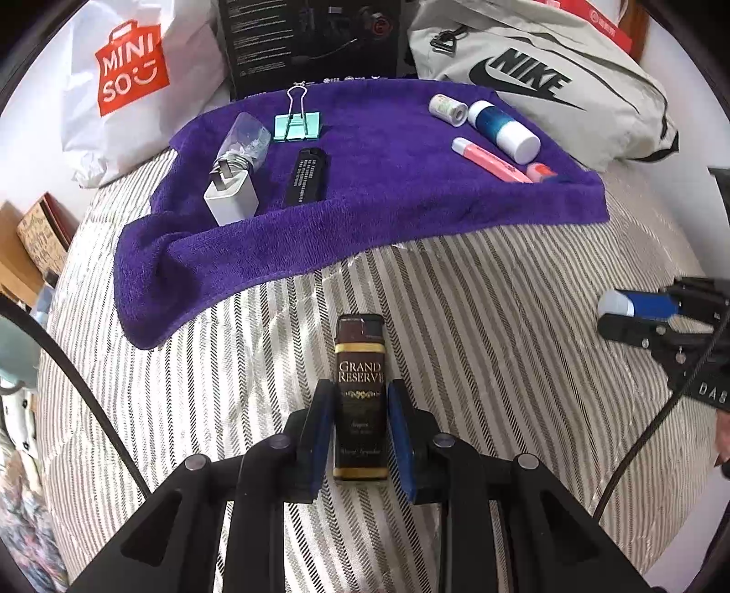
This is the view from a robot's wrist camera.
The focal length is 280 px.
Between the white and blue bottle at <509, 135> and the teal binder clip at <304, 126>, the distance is 18 centimeters.
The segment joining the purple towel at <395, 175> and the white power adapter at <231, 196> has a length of 12 centimeters.
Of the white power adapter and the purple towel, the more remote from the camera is the purple towel.
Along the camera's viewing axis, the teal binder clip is 20 centimeters out.
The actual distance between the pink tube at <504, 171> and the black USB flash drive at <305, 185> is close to 15 centimeters.
